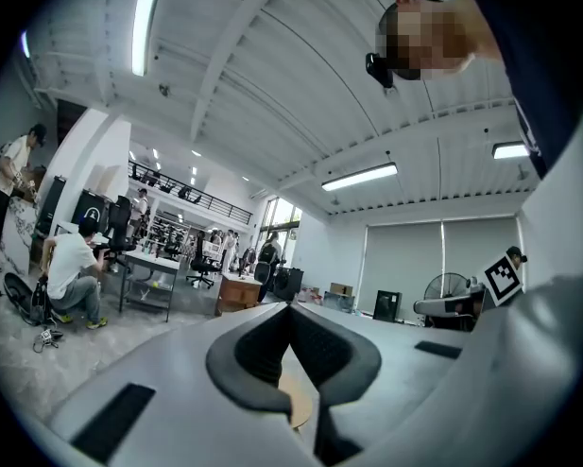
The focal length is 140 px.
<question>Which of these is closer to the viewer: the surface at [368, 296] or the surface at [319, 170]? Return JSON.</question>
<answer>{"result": "surface at [319, 170]"}</answer>
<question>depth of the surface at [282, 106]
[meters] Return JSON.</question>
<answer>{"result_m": 1.42}</answer>
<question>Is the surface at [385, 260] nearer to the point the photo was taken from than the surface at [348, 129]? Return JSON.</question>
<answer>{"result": false}</answer>
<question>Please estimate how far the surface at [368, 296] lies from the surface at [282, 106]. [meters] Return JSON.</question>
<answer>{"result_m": 3.92}</answer>
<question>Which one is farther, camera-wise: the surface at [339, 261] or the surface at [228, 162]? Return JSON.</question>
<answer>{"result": "surface at [339, 261]"}</answer>
